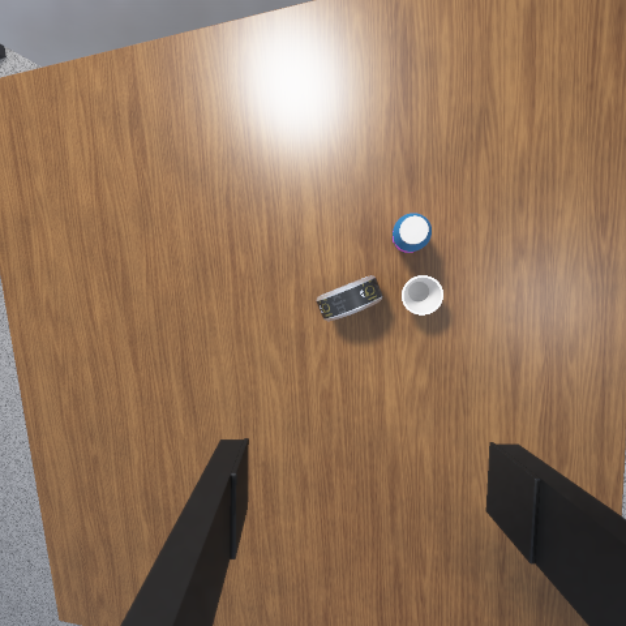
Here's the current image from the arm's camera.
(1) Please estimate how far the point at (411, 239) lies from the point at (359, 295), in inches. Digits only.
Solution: 3.5
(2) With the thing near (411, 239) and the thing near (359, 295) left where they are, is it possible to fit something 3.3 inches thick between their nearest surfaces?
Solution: no
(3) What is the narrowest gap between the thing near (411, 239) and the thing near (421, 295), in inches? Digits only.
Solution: 1.2
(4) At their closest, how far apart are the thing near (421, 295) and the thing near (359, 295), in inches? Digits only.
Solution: 1.0
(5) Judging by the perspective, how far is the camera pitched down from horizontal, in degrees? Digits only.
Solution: 76
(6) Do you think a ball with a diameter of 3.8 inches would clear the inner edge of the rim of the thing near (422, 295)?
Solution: no
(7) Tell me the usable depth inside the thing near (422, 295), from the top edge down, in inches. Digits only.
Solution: 2.2
